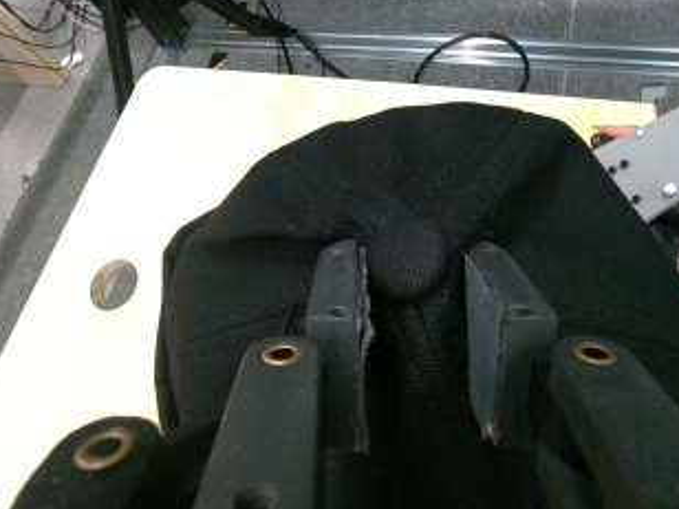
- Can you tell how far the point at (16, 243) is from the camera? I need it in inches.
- around 52.9 inches
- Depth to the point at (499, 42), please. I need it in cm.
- around 118.8 centimetres
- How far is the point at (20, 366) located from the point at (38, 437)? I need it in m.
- around 0.070 metres
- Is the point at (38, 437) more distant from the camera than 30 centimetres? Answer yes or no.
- yes
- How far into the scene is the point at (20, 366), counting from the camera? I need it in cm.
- around 45.2 centimetres
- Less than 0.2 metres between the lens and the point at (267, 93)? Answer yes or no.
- no
